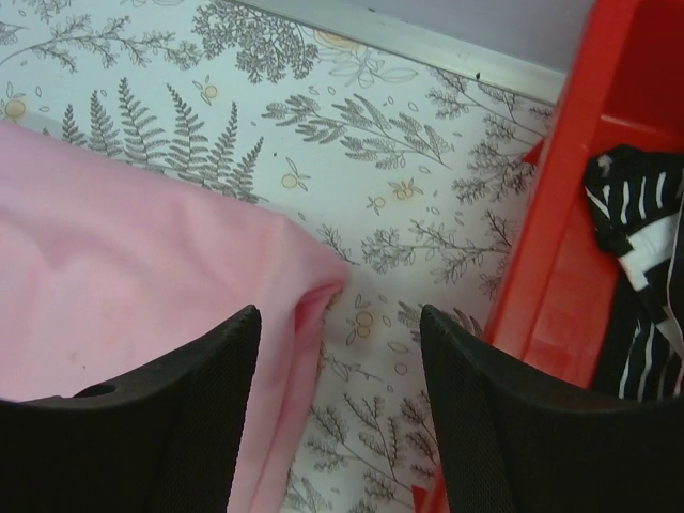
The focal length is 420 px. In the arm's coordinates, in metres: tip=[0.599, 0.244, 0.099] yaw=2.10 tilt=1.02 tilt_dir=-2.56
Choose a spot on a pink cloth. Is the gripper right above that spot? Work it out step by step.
Pink cloth: at (126, 261)
Spot straight below the gripper: (352, 317)
Offset right in the picture ≈ -0.115 m
Offset up in the picture ≈ 0.027 m
Picture right, in the arm's axes = (cos(yaw), sin(yaw)) = (cos(2.10), sin(2.10)) = (-0.505, 0.863)
Picture up, in the arm's axes = (-sin(yaw), cos(yaw)) = (-0.863, -0.505)
Move = offset right × picture right + offset up × picture up = -0.115 × (-0.505, 0.863) + 0.027 × (-0.863, -0.505) = (0.035, -0.113) m
Goal = tip + move = (0.599, 0.244) + (0.035, -0.113) = (0.634, 0.131) m
Distance to move = √(0.035² + (-0.113)²) = 0.118 m
Lined up (within 0.02 m)? 0.118 ≥ 0.02, so no
